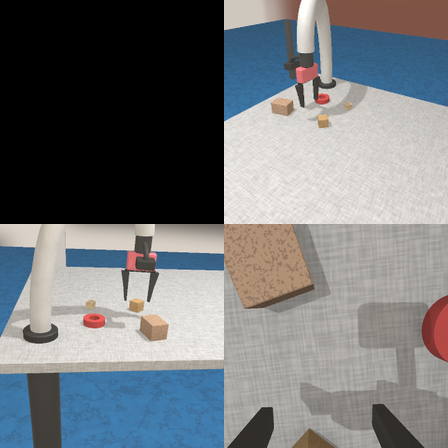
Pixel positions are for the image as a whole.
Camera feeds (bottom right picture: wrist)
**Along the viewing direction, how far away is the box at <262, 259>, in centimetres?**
11.8 centimetres

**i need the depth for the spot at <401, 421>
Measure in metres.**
0.197 metres

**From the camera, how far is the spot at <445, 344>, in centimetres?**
16.8 centimetres

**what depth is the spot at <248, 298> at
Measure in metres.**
0.121 metres

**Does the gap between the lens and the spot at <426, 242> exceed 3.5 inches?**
yes

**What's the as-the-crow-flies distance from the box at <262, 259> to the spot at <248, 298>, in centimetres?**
2.6 centimetres

